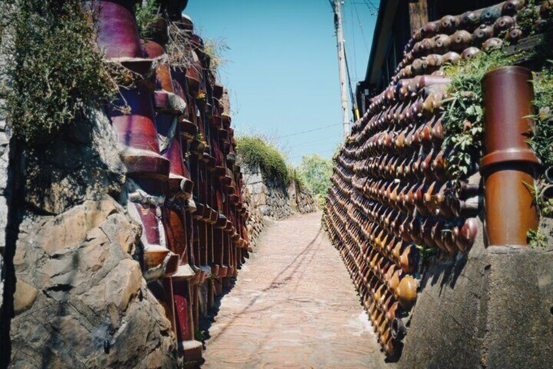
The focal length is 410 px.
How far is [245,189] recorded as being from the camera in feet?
40.5

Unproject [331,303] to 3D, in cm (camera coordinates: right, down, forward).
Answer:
(80, 173, 594)

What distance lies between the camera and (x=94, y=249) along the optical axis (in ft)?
8.51

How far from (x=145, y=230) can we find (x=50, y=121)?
1103 mm

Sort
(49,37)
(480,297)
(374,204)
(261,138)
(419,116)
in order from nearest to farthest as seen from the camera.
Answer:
(480,297), (49,37), (419,116), (374,204), (261,138)

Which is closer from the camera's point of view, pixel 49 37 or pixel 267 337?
pixel 49 37

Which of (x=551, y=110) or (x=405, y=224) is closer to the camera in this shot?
(x=551, y=110)

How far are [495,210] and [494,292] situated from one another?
18.0 inches

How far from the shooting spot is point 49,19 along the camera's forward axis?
273 cm

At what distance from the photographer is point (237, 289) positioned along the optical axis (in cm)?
681

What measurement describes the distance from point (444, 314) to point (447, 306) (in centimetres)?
7

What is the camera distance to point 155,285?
3197 millimetres

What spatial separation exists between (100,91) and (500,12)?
3990 millimetres

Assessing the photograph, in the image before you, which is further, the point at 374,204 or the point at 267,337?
the point at 374,204

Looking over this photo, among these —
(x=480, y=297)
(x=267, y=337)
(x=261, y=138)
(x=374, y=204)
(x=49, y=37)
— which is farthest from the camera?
(x=261, y=138)

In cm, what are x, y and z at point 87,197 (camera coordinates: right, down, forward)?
(-127, 9, 275)

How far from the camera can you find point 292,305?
5832 millimetres

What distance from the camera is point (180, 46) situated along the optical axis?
470 centimetres

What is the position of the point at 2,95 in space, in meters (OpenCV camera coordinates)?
(-1.65, -0.53, 2.45)

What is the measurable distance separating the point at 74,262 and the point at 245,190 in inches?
388

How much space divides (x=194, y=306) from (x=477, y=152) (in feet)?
10.3

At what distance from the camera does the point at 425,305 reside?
305 centimetres

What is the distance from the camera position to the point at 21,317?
7.64 feet
